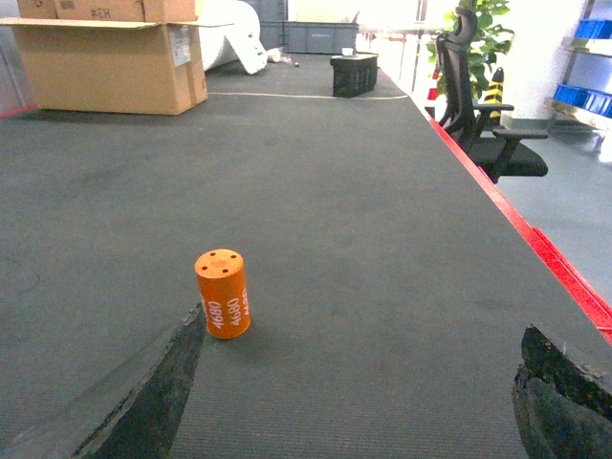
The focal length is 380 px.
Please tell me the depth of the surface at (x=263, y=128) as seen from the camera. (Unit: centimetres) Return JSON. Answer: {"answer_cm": 105.9}
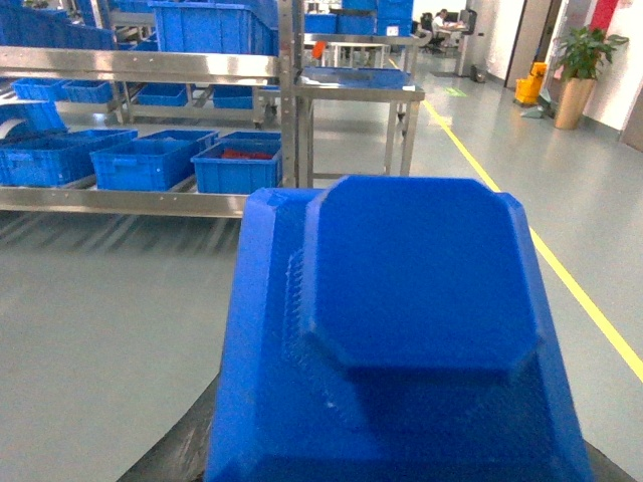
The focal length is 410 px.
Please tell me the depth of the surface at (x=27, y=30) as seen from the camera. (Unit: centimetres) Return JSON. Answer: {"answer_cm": 158.4}
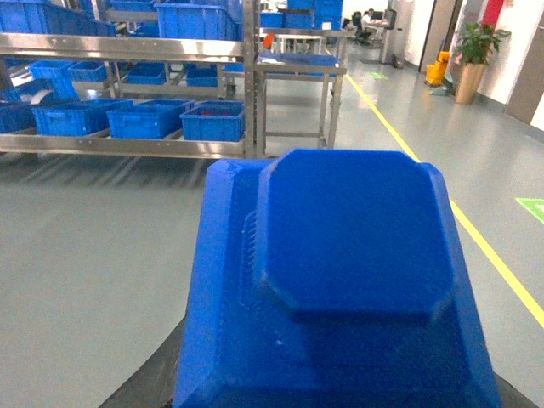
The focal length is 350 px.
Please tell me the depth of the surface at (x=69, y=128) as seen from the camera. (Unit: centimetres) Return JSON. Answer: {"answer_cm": 208.5}
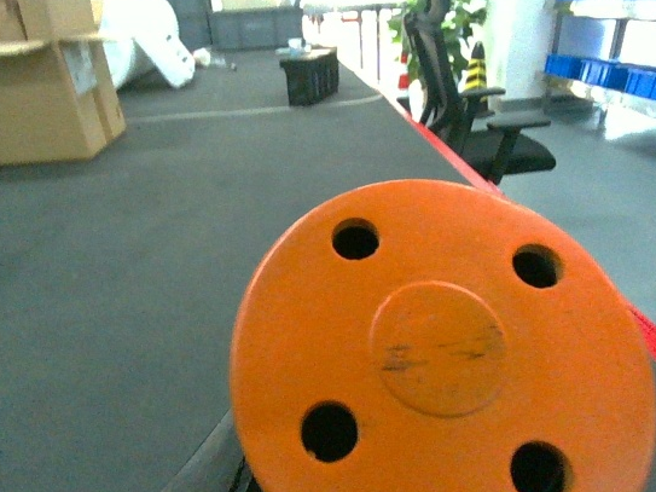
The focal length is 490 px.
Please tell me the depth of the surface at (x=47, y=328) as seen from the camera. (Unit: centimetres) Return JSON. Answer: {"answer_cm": 54.9}
